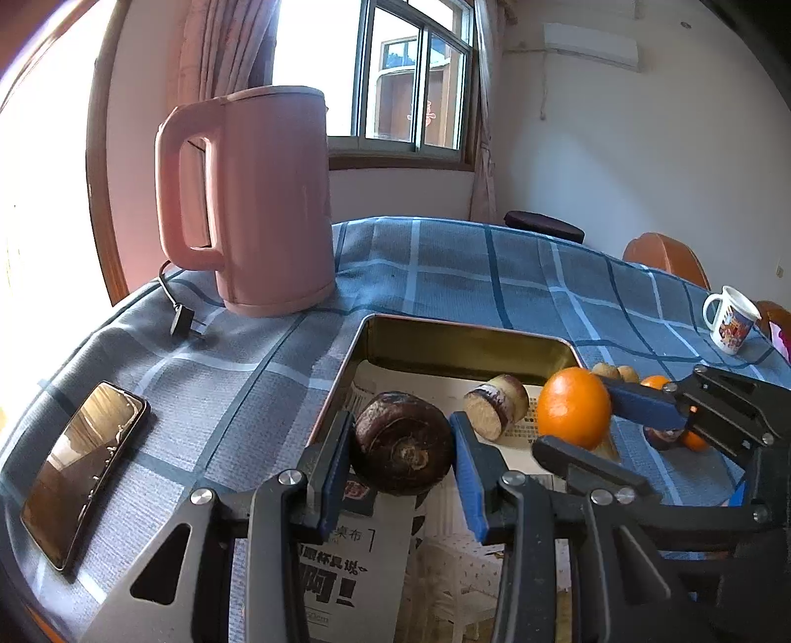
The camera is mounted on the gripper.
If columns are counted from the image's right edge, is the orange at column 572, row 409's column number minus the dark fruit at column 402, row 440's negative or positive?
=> negative
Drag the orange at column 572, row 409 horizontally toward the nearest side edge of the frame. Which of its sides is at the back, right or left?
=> left
